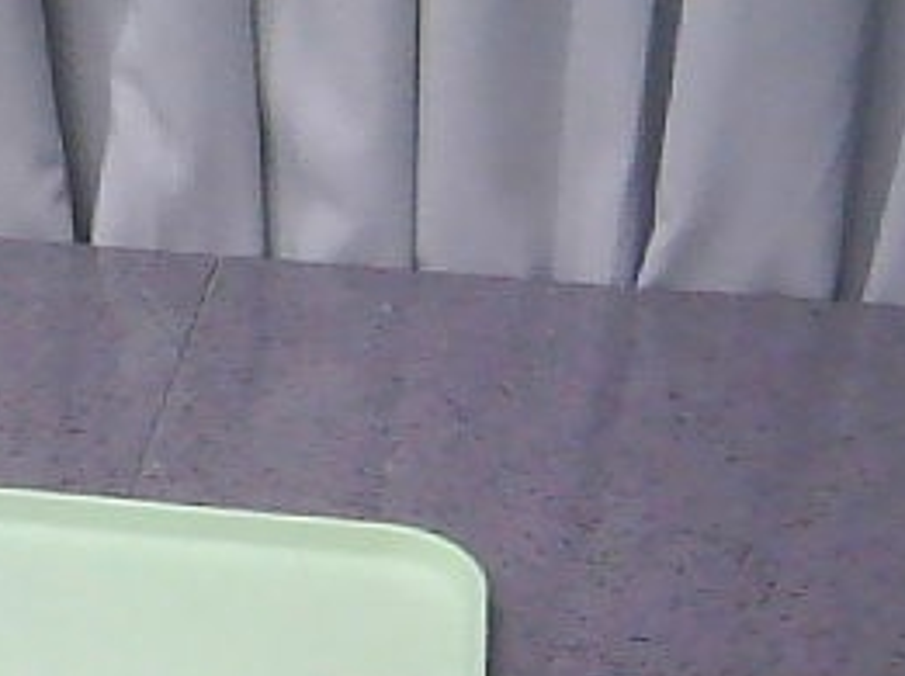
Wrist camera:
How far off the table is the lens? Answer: 306 millimeters
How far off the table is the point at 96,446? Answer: 0 millimeters
